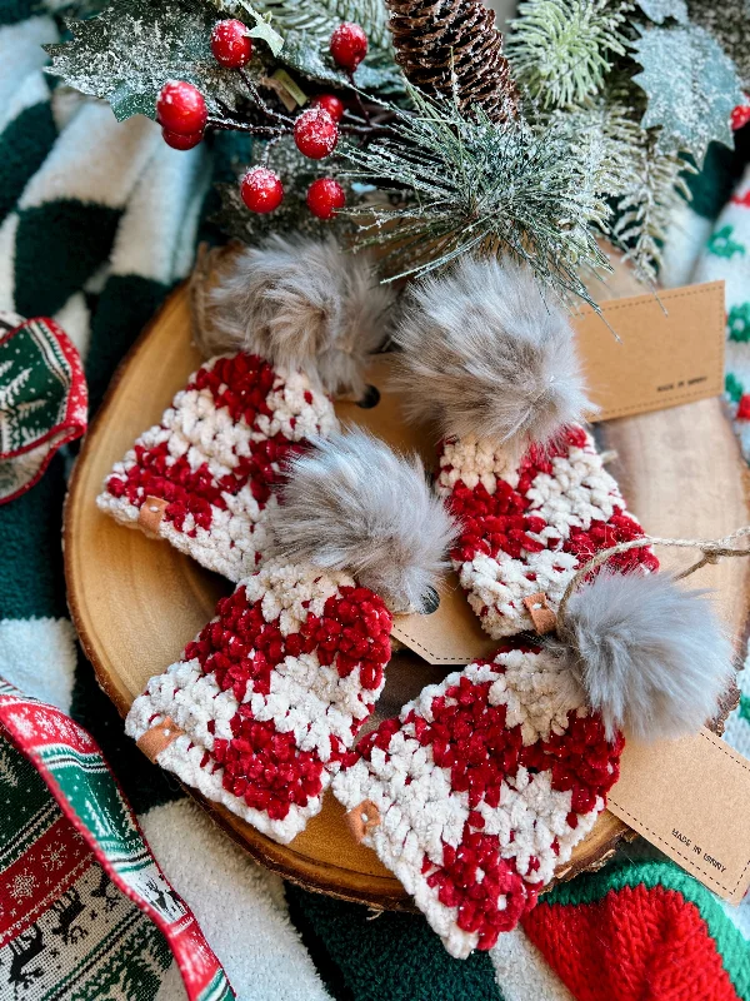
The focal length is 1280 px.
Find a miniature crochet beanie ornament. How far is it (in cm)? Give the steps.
Position in the image: (299, 638)
Edges: (213, 800), (404, 458)
Size in the image = √((404 − 213)² + (800 − 458)²) = 392 px
Real size ≈ 11.4 cm
Depth = focal length × real size / size in the image = 1280 × 11.4 / 392 = 37.2 cm
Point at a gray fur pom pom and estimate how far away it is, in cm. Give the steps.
Position in the image: (489, 357)
Edges: (414, 287), (561, 427)
Size in the image = √((561 − 414)² + (427 − 287)²) = 203 px
Real size ≈ 6.1 cm
Depth = focal length × real size / size in the image = 1280 × 6.1 / 203 = 38.5 cm
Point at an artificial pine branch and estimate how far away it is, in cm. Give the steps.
Position in the image: (483, 193)
Edges: (343, 170), (608, 213)
Size in the image = √((608 − 343)² + (213 − 170)²) = 268 px
Real size ≈ 8.0 cm
Depth = focal length × real size / size in the image = 1280 × 8.0 / 268 = 38.2 cm
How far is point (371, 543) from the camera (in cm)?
37.1
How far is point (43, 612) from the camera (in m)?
0.434
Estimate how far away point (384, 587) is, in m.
0.377
